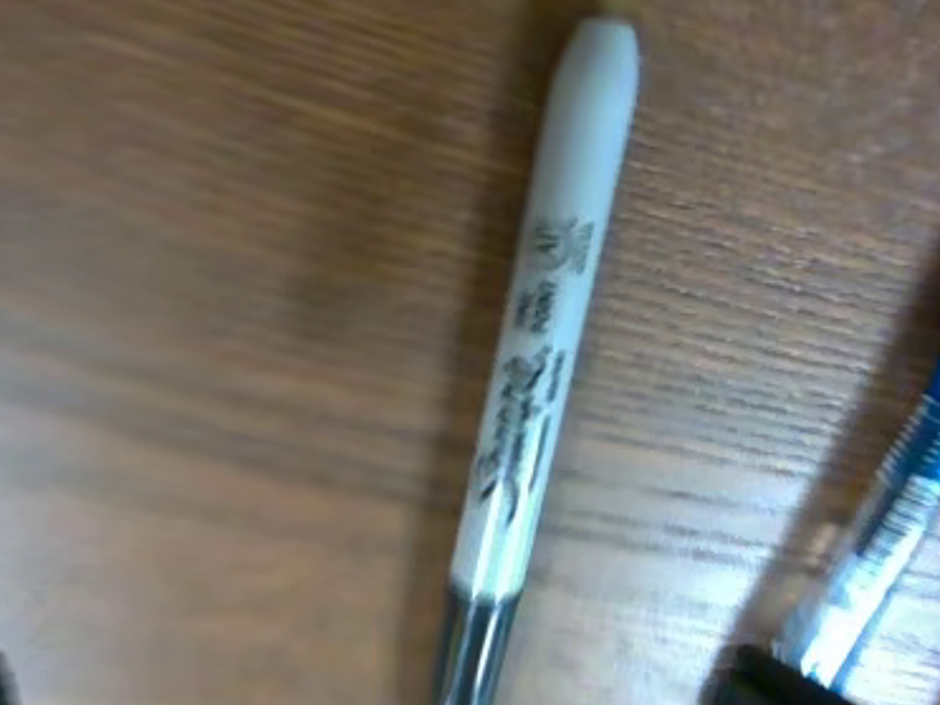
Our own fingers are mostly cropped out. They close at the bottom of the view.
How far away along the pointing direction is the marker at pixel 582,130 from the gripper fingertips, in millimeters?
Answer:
About 40 millimeters.
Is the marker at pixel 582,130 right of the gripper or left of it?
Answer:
Right.
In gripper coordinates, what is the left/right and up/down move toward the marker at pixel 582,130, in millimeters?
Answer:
28 millimeters to the right, 57 millimeters up.
